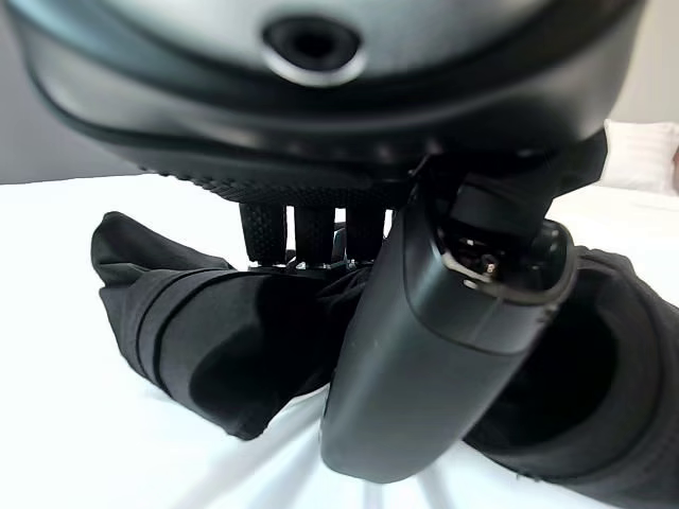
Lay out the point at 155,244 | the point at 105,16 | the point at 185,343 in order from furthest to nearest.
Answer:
the point at 155,244 → the point at 185,343 → the point at 105,16

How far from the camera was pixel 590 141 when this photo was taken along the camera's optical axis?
63mm

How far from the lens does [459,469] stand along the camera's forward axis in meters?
0.103

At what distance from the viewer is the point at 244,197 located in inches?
3.41

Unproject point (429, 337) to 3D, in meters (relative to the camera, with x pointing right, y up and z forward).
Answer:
(0.013, -0.013, 0.058)

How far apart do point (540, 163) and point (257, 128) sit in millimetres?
51

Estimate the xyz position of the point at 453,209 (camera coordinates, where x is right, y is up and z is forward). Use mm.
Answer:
(18, 11, 59)

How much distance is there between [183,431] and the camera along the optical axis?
0.113 meters

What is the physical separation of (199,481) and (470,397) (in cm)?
8.7

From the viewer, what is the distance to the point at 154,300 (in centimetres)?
10.2

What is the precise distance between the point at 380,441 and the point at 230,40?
0.271ft

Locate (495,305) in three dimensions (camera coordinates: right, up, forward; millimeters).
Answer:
(24, -7, 54)

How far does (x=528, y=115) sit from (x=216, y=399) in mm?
96

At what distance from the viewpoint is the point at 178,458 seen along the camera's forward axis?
0.341 feet

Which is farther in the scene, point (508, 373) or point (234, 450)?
point (234, 450)

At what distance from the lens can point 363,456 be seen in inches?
3.24

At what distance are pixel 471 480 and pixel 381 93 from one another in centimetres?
11.1

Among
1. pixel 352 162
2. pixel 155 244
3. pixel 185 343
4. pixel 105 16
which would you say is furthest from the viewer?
pixel 155 244

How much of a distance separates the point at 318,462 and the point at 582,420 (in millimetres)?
77

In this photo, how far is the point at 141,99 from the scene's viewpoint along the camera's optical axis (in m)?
0.049

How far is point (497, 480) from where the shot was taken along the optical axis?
0.326 ft

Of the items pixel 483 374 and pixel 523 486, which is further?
pixel 523 486

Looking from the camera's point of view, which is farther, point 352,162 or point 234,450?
point 234,450
